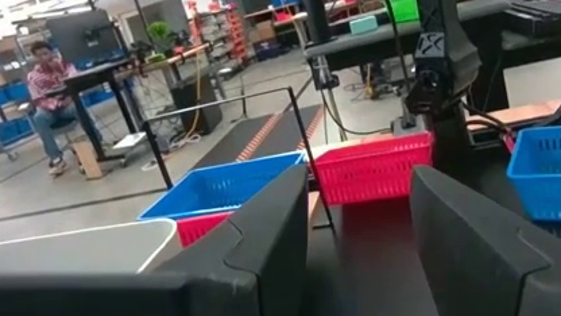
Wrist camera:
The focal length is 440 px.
**Longest side of the red basket located at <366, 169> — how long?**
13.9 centimeters.

**What is the depth value of the red basket located at <366, 169>?**
54.2 centimeters.

**From this vantage point, how far off is the blue basket located at <213, 189>?**
55.7 centimeters.

